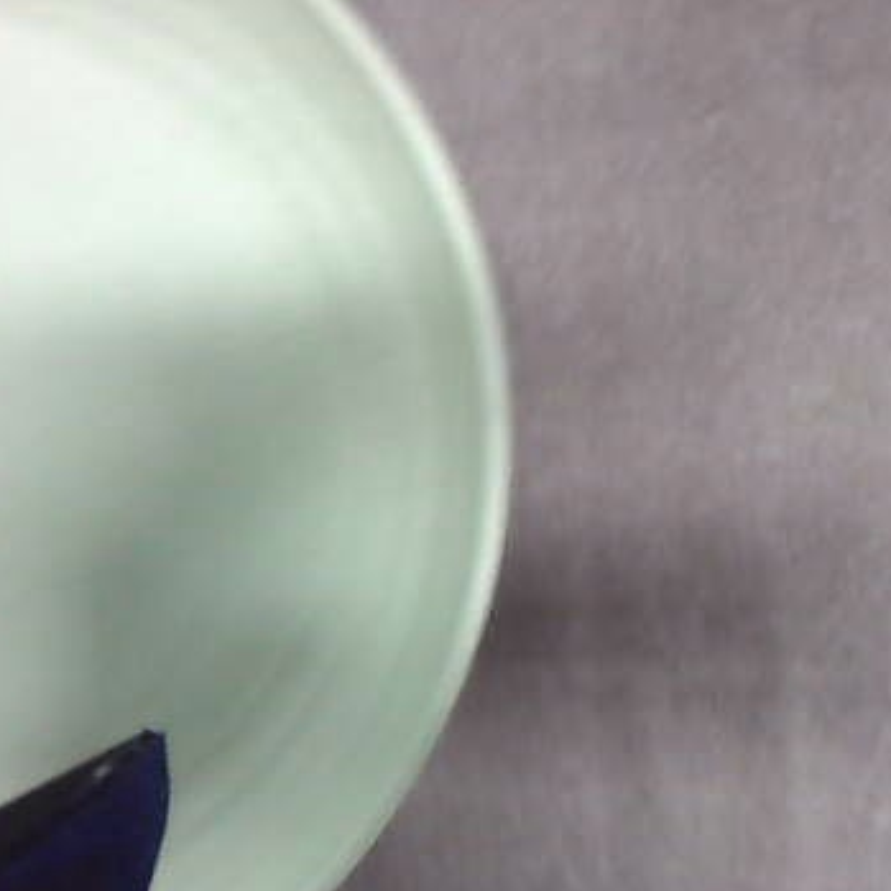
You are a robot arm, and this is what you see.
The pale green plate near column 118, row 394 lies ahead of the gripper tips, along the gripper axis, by 9.1 cm.
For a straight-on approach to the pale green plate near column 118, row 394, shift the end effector 8.0 cm to the left and 2.1 cm up.
